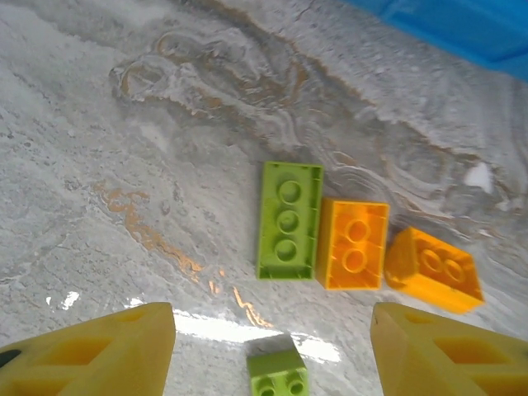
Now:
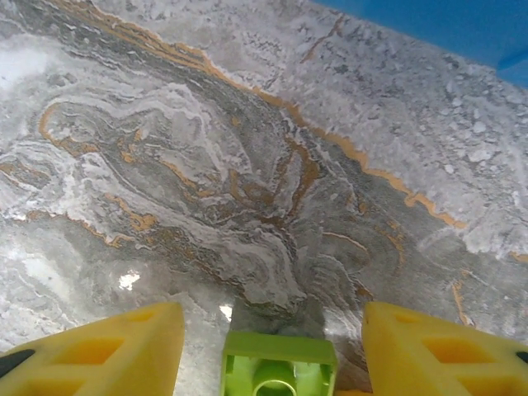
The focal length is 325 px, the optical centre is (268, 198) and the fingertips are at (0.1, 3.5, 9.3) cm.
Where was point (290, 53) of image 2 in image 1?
[289, 16]
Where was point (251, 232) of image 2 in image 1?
[271, 108]
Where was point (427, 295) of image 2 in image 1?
[362, 144]
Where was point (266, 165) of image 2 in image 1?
[279, 72]
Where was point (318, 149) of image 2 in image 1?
[304, 64]
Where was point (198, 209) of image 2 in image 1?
[244, 95]
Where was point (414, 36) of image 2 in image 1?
[345, 12]
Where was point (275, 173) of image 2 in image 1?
[283, 76]
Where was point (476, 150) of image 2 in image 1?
[377, 68]
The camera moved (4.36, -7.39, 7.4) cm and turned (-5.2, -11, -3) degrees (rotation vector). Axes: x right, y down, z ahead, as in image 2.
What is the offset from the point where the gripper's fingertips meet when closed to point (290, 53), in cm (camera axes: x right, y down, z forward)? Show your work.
In image 1: (289, 16)
Lens distortion: small
Without the rotation = (289, 16) rotated by (5.2, 11, 3) degrees = (368, -29)
Shift in y = -29 - 53 = -82 px
Pixels from centre = -29 - 198 = -227 px
Depth = (focal length · move down - pixels from centre · move ahead) / shift = (325 · (-7.39) - (-227) · 7.4) / (-82) = (-2401.75 - (-1679.8)) / (-82) = -721.95 / (-82) = 8.8 cm
Right of the camera = (x - centre x) · depth / focal length = (290 - 268) · 8.8 / 325 = 0.6 cm
Down from the camera = (y - centre y) · depth / focal length = (53 - 198) · 8.8 / 325 = -3.9 cm
Offset = (right, down, depth) - fingertips = (0.6, -3.9, 8.8) - (0.1, 3.5, 9.3) = (0.5, -7.4, -0.5) cm
Is that point where the fingertips would close? no
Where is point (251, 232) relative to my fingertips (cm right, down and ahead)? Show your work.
In image 1: (271, 108)
Lens distortion: small
Without the rotation = (271, 108) rotated by (5.2, 11, 3) degrees = (341, 75)
Shift in y = 75 - 232 = -157 px
Pixels from centre = 75 - 198 = -123 px
Depth = (focal length · move down - pixels from centre · move ahead) / shift = (325 · (-7.39) - (-123) · 7.4) / (-157) = (-2401.75 - (-910.2)) / (-157) = -1491.55 / (-157) = 9.5 cm
Right of the camera = (x - centre x) · depth / focal length = (251 - 268) · 9.5 / 325 = -0.5 cm
Down from the camera = (y - centre y) · depth / focal length = (232 - 198) · 9.5 / 325 = 1.0 cm
Offset = (right, down, depth) - fingertips = (-0.5, 1.0, 9.5) - (0.1, 3.5, 9.3) = (-0.6, -2.5, 0.2) cm
Is that point where the fingertips would close? no
